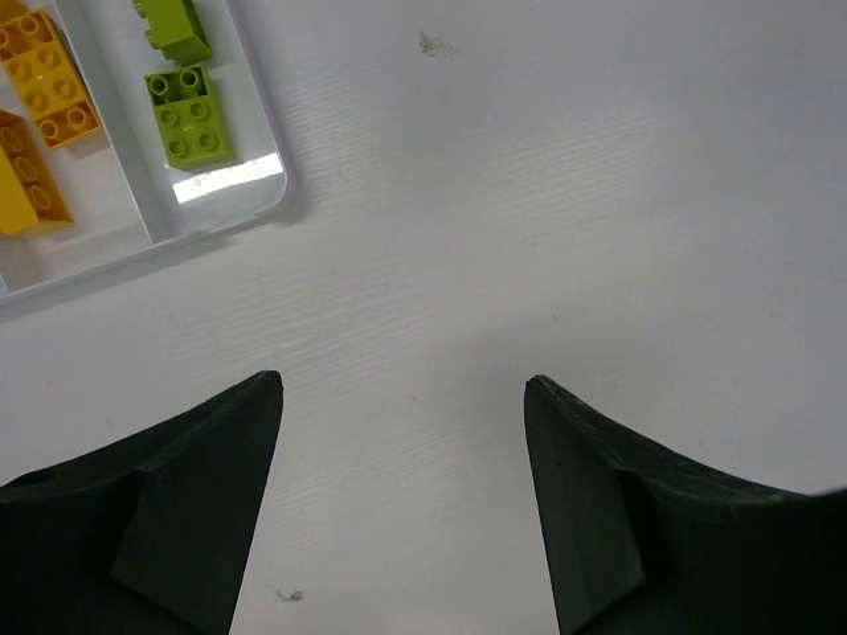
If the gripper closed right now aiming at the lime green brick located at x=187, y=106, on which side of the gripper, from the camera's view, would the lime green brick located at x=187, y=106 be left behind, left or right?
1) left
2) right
1
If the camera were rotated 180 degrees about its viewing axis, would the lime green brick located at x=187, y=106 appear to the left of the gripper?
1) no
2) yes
1
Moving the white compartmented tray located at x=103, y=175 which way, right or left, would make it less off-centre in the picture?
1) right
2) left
1
